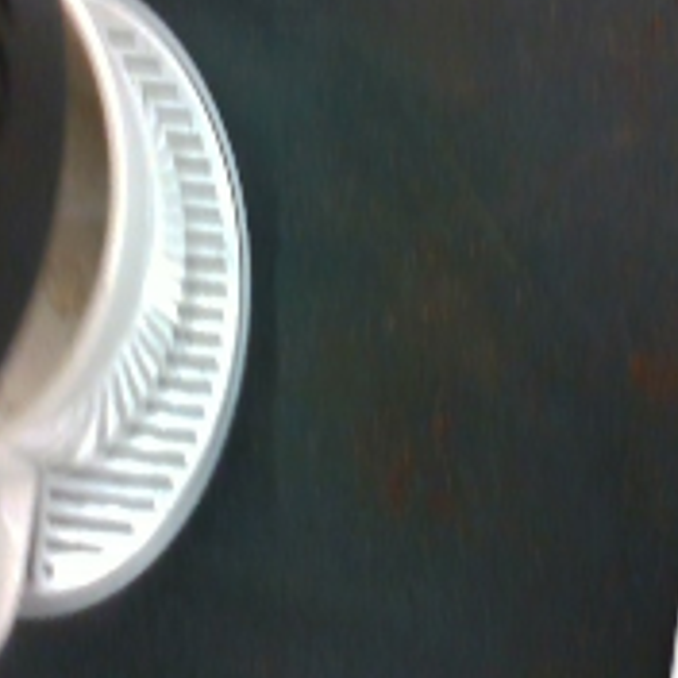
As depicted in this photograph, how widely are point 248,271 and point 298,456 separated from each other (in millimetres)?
52

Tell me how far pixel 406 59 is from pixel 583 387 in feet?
0.35

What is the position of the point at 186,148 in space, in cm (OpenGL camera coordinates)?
(-5.4, 4.5, -33.5)

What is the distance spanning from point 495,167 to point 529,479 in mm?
80

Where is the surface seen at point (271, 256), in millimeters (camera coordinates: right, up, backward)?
(-26, 21, -359)

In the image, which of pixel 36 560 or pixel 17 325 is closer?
pixel 17 325

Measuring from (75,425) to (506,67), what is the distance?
0.606 ft

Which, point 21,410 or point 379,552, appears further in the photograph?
point 379,552

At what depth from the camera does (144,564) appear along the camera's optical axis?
331 millimetres

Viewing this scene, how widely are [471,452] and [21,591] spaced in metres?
0.17

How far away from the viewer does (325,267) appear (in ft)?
1.18

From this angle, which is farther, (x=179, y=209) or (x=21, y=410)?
(x=179, y=209)

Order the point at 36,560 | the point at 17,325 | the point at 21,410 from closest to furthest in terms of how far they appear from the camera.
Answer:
the point at 17,325
the point at 21,410
the point at 36,560

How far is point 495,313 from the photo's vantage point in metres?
0.36

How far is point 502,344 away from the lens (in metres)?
0.36

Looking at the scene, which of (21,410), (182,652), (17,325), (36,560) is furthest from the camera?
(182,652)

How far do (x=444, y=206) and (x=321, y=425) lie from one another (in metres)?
0.07

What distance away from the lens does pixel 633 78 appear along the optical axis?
14.37 inches

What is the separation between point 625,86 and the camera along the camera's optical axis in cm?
36.5

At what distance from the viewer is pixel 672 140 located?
0.36m

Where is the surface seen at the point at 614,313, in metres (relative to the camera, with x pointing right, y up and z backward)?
(0.104, 0.006, -0.360)

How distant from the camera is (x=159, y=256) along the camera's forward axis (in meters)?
0.32

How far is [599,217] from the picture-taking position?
0.36 m
